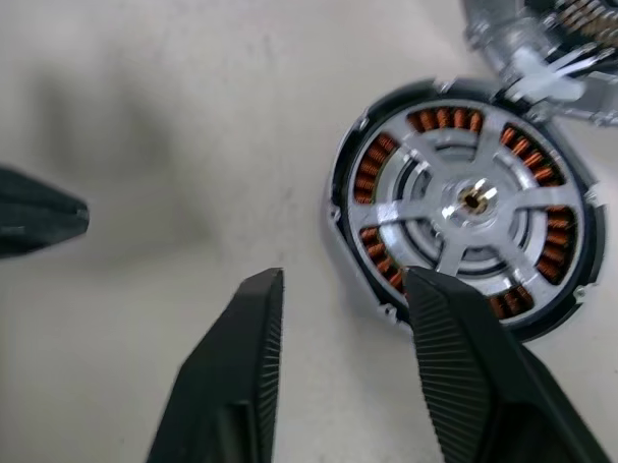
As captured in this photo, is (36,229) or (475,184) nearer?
(36,229)

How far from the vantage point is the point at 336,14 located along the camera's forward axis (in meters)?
0.181

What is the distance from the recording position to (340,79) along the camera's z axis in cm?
17.2

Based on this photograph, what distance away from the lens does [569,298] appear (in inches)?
5.15

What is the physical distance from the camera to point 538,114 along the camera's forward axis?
144mm

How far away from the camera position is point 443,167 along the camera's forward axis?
140mm

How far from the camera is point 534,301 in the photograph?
0.131 metres

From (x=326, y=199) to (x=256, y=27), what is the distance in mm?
83

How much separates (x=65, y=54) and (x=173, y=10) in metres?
0.048

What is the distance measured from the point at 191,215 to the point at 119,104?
55 mm

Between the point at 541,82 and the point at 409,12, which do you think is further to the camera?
the point at 409,12

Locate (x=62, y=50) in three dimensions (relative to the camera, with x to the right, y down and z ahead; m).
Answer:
(-0.101, -0.074, 0.162)

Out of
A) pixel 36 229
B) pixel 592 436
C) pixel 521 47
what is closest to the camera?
pixel 592 436

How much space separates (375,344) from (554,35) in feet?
0.373

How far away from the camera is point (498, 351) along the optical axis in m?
0.064

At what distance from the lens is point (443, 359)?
74 millimetres

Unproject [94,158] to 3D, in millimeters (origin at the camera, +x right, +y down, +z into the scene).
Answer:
(-81, -28, 150)

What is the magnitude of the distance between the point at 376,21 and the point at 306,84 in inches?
1.85

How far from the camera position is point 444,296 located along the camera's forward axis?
0.078 meters

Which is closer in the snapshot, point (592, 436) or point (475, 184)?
point (592, 436)

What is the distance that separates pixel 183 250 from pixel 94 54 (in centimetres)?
9.2

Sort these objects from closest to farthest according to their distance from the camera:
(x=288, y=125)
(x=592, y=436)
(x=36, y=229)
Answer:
1. (x=592, y=436)
2. (x=36, y=229)
3. (x=288, y=125)

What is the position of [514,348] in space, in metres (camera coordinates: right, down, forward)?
(0.033, 0.019, 0.064)
